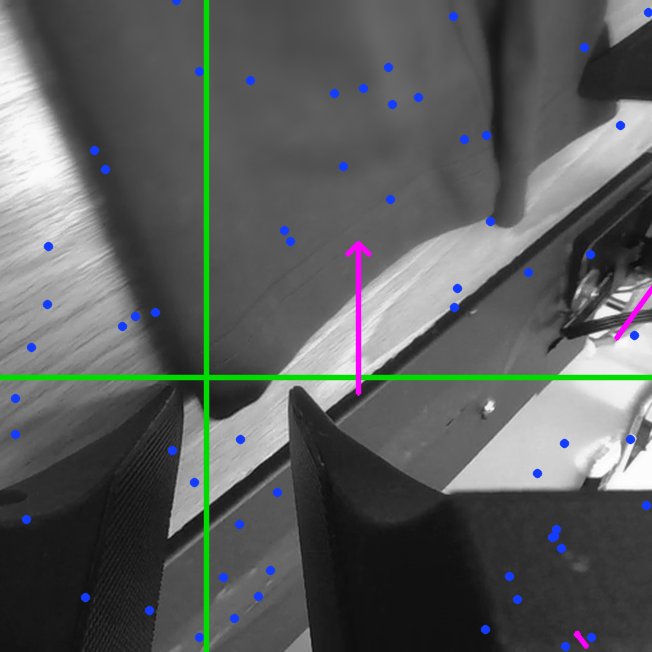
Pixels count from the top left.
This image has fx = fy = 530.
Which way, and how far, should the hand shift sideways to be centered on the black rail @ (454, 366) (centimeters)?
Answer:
right 10.7 centimeters
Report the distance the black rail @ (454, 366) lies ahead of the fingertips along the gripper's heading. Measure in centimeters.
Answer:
approx. 7.5 centimeters
